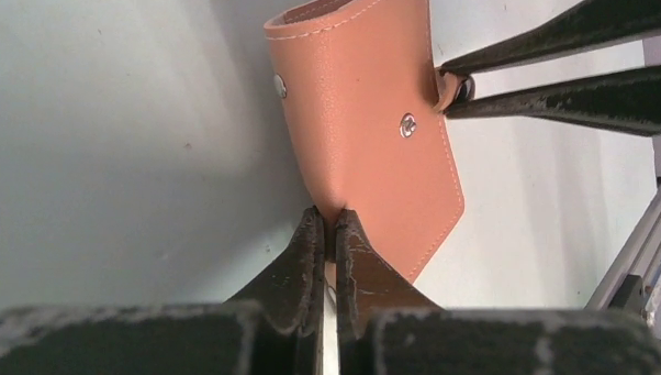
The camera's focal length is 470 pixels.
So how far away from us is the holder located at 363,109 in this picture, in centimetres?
Somewhere near 13.8 cm.

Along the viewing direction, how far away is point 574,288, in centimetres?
Roughly 33.5 cm.

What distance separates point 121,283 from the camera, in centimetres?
11.8 cm or so.

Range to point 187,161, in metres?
It's about 0.129 m away.

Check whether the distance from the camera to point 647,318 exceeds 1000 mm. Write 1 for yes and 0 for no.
0

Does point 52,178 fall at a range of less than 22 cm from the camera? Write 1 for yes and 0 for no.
1

